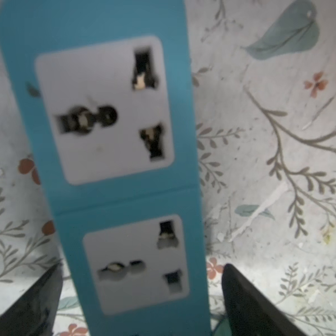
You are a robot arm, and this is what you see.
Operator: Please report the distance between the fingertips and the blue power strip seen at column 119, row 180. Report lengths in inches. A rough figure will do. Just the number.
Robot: 2
